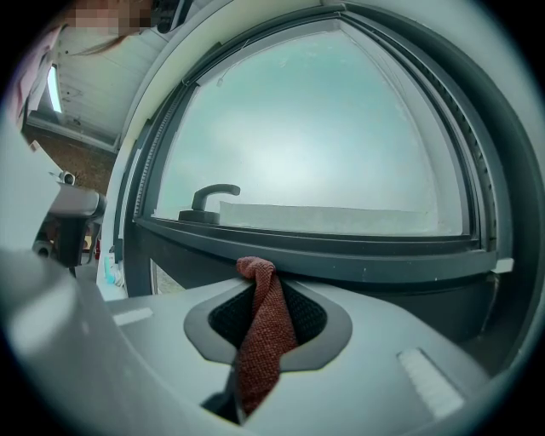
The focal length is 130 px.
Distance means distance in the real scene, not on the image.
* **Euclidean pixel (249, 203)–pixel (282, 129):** 15 centimetres
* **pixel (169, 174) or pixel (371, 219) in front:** pixel (371, 219)
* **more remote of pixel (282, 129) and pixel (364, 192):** pixel (282, 129)
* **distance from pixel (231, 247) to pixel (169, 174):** 51 centimetres
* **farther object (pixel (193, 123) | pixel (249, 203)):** pixel (193, 123)
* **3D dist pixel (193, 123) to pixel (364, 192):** 59 centimetres
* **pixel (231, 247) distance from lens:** 12 centimetres
